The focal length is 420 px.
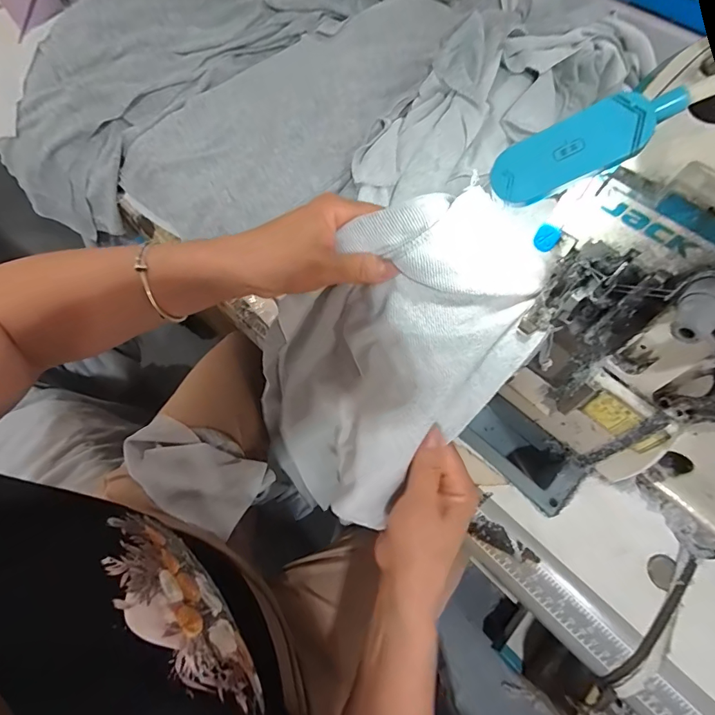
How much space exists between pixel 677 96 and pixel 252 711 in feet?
1.30

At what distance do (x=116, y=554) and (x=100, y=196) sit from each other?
47.1cm

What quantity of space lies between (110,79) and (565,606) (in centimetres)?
76.1

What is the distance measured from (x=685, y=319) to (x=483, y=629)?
39.47 inches

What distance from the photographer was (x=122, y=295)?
11.70 inches

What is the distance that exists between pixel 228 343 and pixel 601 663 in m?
0.55

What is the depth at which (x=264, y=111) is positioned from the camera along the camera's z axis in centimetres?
52.2

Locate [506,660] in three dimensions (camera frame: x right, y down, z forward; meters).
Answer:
(0.299, 0.608, 0.836)

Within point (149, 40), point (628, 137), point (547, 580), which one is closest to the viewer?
point (628, 137)

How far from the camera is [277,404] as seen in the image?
504 millimetres

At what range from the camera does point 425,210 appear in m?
0.28

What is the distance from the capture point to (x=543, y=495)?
357 millimetres

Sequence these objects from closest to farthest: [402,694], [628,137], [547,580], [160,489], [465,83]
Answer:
[628,137]
[402,694]
[547,580]
[465,83]
[160,489]

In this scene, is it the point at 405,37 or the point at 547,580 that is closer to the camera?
the point at 547,580

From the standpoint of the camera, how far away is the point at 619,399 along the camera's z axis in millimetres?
285

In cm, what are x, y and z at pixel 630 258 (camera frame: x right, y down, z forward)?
(15.8, -5.7, 24.2)

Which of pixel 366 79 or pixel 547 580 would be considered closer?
pixel 547 580

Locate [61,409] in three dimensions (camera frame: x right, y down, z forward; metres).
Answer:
(-0.493, 0.087, 0.694)

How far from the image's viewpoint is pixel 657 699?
0.999 feet

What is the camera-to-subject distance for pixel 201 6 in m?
0.60

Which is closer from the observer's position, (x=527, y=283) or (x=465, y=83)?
(x=527, y=283)

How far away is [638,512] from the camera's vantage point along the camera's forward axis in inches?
13.73

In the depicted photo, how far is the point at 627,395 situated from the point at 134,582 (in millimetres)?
339
